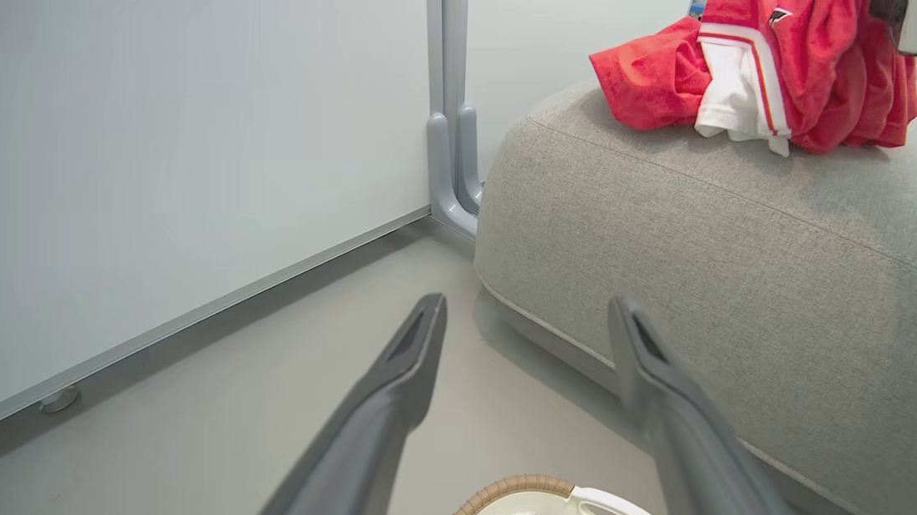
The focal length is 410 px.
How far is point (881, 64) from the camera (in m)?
0.287
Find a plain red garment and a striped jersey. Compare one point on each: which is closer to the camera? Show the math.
Plain red garment: pixel (649, 78), depth ~ 33.0 cm
Striped jersey: pixel (814, 74), depth ~ 28.5 cm
Comparison: 28.5 < 33.0
Closer: striped jersey
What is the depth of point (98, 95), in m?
0.318
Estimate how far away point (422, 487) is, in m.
0.416
